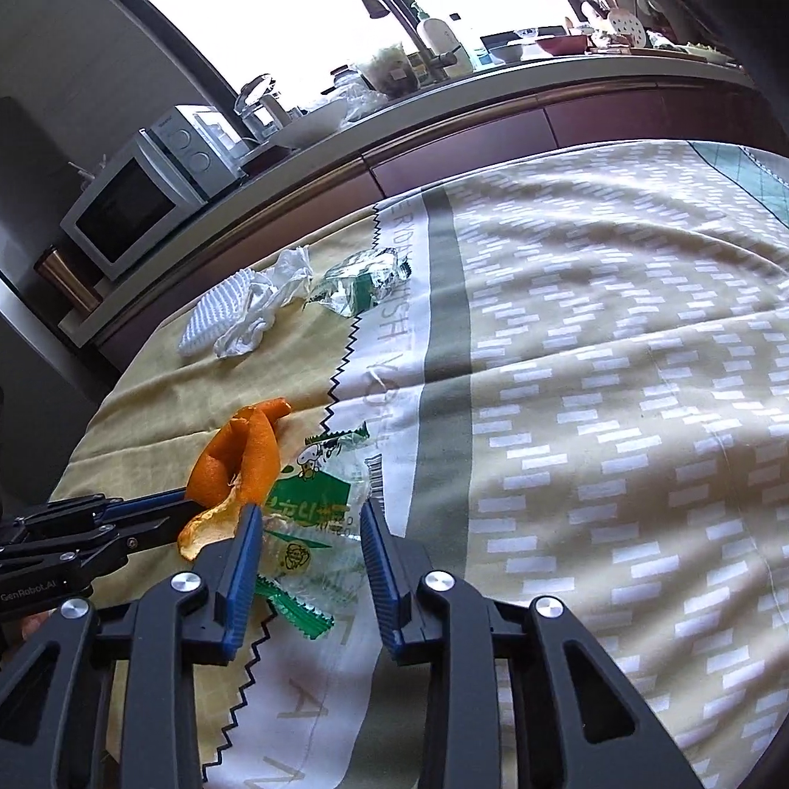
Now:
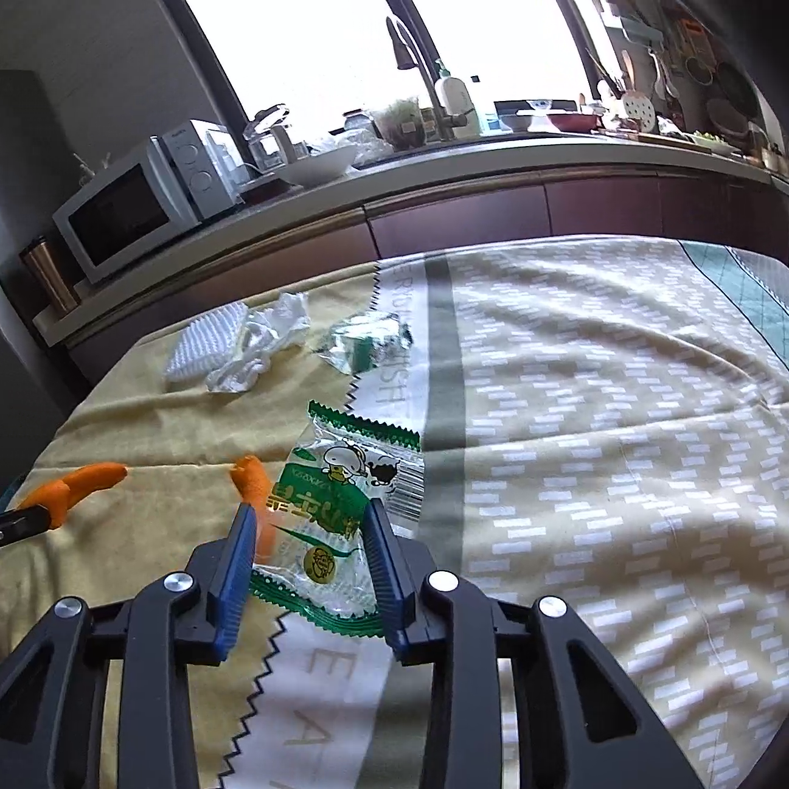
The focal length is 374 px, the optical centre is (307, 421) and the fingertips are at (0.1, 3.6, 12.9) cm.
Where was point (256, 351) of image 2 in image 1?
[259, 310]
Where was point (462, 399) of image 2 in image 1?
[466, 323]
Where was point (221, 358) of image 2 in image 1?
[229, 324]
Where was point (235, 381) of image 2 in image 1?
[240, 343]
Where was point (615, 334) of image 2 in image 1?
[631, 235]
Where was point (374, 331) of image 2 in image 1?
[370, 267]
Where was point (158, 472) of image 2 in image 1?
[173, 444]
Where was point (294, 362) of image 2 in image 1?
[298, 316]
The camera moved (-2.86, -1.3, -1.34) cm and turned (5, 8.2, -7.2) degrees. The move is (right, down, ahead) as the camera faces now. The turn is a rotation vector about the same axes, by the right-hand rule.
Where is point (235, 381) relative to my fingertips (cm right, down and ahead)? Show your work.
In image 1: (240, 343)
Lens distortion: small
With the camera's turn undone = (240, 343) rotated by (-5, -8.2, 7.2) degrees = (193, 363)
Shift in x = 193 - 235 = -42 px
Pixels from centre = 193 - 307 = -114 px
Depth = (focal length * move right - pixels from centre * move ahead) / shift = (374 * (-2.86) - (-114) * (-1.34)) / (-42) = (-1069.64 - 152.76) / (-42) = -1222.4 / (-42) = 29.1 cm
Right of the camera ~ -5.7 cm
Down from the camera ~ -3.2 cm
Offset = (right, down, depth) - fingertips = (-5.7, -3.2, 29.1) - (0.1, 3.6, 12.9) = (-5.8, -6.8, 16.2) cm
If I closed now, would that point be between the fingertips? no
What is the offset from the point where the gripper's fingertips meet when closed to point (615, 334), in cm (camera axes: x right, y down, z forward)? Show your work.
In image 1: (631, 235)
Lens distortion: too large to triangulate
Depth ~ 18.0 cm
Right of the camera ~ 20.5 cm
Down from the camera ~ -5.8 cm
Offset = (right, down, depth) - fingertips = (20.5, -5.8, 18.0) - (0.1, 3.6, 12.9) = (20.4, -9.4, 5.1) cm
If I closed now, would that point be between the fingertips? no
